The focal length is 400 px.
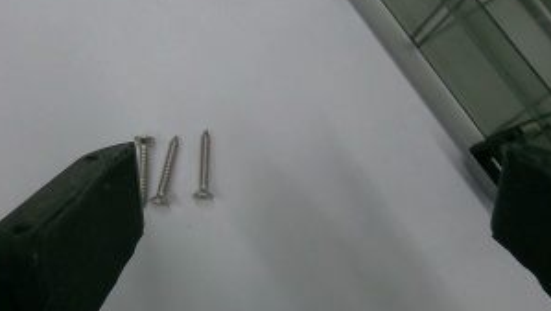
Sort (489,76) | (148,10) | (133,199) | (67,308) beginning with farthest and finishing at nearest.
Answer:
1. (148,10)
2. (489,76)
3. (133,199)
4. (67,308)

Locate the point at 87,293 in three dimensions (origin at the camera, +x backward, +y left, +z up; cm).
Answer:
(-7.2, 3.3, -2.4)

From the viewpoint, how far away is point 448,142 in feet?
0.498

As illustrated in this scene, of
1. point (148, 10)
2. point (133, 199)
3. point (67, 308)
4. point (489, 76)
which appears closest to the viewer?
point (67, 308)

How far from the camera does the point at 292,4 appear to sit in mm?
157

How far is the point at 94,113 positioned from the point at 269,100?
62 millimetres

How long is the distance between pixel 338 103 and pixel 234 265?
6.9 cm

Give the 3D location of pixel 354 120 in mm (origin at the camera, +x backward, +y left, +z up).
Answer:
(-150, -30, 13)

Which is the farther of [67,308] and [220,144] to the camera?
[220,144]

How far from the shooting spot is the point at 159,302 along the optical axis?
132 millimetres

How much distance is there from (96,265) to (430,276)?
0.112 m

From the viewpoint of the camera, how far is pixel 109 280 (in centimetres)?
8.0

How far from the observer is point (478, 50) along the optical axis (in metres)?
0.126

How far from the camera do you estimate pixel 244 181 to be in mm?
142

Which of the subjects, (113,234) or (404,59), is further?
(404,59)

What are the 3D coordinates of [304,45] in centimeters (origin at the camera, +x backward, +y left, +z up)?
(-15.4, -1.2, 4.3)

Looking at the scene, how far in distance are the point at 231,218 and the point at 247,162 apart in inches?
0.79

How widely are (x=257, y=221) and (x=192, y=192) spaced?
25 mm

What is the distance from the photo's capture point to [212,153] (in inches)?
5.63

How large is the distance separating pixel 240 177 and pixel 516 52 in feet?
0.314

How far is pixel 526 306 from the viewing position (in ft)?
0.468

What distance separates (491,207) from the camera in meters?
0.149
